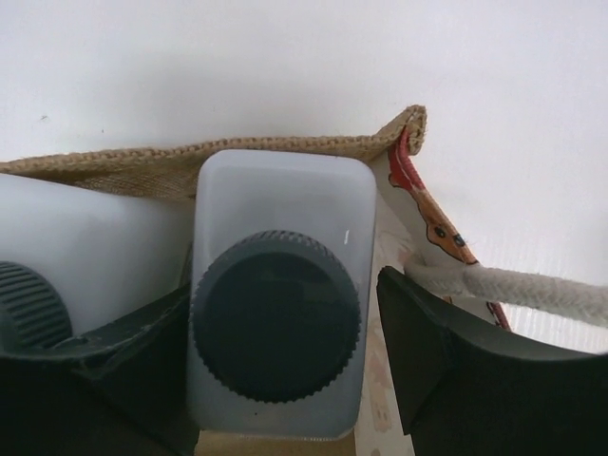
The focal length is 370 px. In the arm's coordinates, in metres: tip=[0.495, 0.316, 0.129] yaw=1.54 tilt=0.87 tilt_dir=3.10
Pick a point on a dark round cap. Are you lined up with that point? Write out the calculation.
Dark round cap: at (275, 320)
Going straight down, the gripper lands at: (301, 274)
Gap right in the picture ~ -0.006 m
Gap up in the picture ~ -0.001 m
Picture right, in the arm's axes = (cos(yaw), sin(yaw)) = (cos(1.54), sin(1.54)) = (0.031, 1.000)
Picture up, in the arm's axes = (-sin(yaw), cos(yaw)) = (-1.000, 0.031)
Move = gap right * picture right + gap up * picture up = -0.006 * (0.031, 1.000) + (-0.001) * (-1.000, 0.031) = (0.001, -0.006) m
Target = tip + move = (0.495, 0.316) + (0.001, -0.006) = (0.496, 0.310) m
Length of the move = sqrt(0.001**2 + (-0.006)**2) = 0.006 m
Lined up (within 0.02 m)? 0.006 < 0.02, so yes
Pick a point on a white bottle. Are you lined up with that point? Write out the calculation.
White bottle: at (283, 225)
Going straight down, the gripper lands at: (301, 274)
Gap right in the picture ~ -0.006 m
Gap up in the picture ~ 0.019 m
Picture right, in the arm's axes = (cos(yaw), sin(yaw)) = (cos(1.54), sin(1.54)) = (0.031, 1.000)
Picture up, in the arm's axes = (-sin(yaw), cos(yaw)) = (-1.000, 0.031)
Move = gap right * picture right + gap up * picture up = -0.006 * (0.031, 1.000) + 0.019 * (-1.000, 0.031) = (-0.019, -0.005) m
Target = tip + move = (0.495, 0.316) + (-0.019, -0.005) = (0.476, 0.311) m
Length of the move = sqrt((-0.019)**2 + (-0.005)**2) = 0.01965 m
Lined up (within 0.02 m)? 0.01965 < 0.02, so yes
